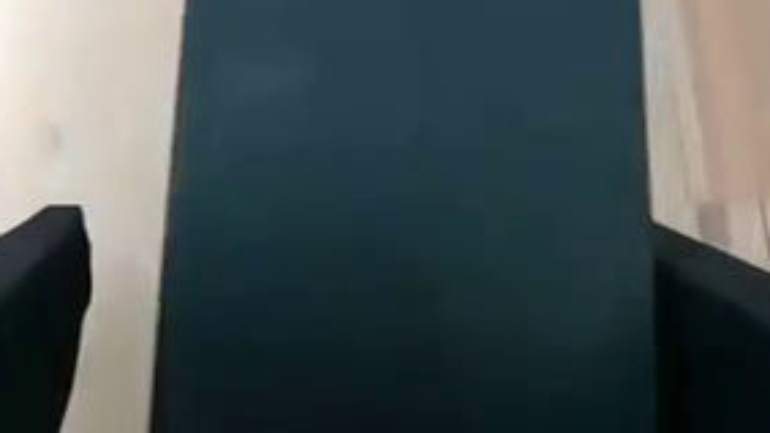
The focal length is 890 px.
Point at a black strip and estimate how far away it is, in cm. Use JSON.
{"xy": [404, 420], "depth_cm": 8.1}
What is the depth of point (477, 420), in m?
0.081
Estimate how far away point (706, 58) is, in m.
0.148
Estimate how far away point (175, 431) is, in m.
0.081
